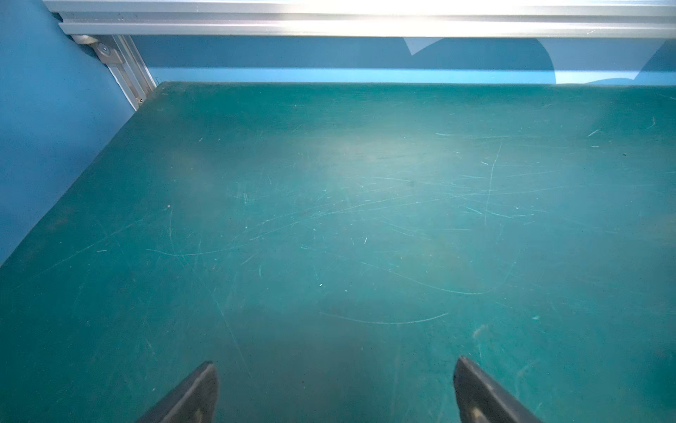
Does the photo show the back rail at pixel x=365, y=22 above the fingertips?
yes
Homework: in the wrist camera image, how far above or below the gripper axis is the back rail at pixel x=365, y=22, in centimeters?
up 15.9 cm
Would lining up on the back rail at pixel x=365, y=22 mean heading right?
yes
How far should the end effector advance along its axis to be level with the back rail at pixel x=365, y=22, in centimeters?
~29.4 cm
